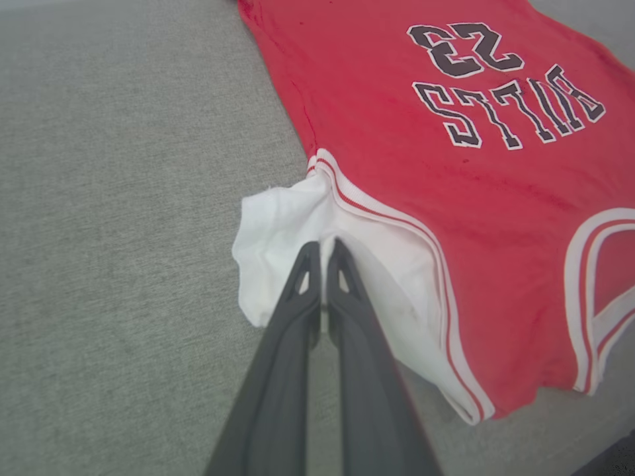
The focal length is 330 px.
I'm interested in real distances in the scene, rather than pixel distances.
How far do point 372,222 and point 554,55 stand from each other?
0.907ft

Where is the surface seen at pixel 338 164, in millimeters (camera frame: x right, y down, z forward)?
(12, -45, 194)

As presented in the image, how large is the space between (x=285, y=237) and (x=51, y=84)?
21.6 cm

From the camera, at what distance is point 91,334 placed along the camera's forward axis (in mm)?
149

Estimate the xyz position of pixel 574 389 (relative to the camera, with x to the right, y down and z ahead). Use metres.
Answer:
(0.126, 0.075, 0.149)

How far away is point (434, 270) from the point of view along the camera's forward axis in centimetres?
16.7

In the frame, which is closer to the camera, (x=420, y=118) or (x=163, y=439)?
(x=163, y=439)

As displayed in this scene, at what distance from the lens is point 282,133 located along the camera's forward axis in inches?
8.20

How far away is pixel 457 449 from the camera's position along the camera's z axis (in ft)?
0.459

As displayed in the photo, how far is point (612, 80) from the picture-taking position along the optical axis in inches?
10.44

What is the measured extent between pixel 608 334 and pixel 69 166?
31.6 cm

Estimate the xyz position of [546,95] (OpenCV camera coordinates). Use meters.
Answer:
(0.187, -0.117, 0.245)

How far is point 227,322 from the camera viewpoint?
15.6cm

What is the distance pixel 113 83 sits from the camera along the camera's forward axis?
0.745ft

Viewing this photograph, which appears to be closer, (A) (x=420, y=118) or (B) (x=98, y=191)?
(B) (x=98, y=191)

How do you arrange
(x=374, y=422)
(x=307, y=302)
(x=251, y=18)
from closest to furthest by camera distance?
(x=374, y=422)
(x=307, y=302)
(x=251, y=18)

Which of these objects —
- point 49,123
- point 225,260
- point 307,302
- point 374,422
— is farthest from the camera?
point 49,123

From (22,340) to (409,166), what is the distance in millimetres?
218

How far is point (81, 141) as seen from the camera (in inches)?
7.81

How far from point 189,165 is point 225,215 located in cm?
4.2

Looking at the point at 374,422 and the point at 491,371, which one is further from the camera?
the point at 491,371

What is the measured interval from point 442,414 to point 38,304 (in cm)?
19.5

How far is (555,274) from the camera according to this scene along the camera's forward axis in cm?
17.4
